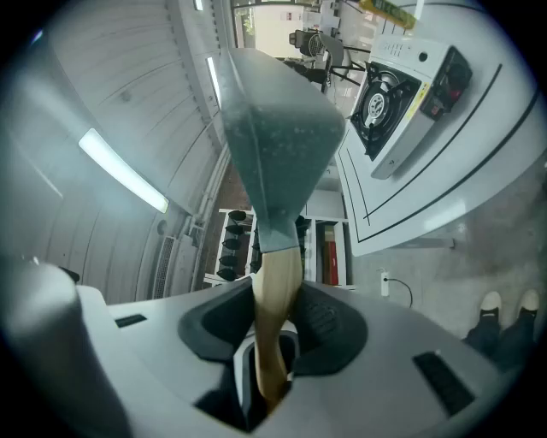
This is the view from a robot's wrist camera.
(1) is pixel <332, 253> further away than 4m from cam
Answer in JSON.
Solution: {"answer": false}
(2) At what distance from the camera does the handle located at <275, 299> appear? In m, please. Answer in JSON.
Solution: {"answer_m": 0.084}
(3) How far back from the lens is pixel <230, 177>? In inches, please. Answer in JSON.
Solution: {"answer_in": 112.3}
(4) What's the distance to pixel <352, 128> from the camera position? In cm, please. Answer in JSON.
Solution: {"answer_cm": 32.8}
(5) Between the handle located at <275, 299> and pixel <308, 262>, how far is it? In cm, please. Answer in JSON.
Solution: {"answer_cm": 176.7}
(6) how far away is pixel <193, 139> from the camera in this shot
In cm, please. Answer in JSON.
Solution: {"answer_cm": 201.7}
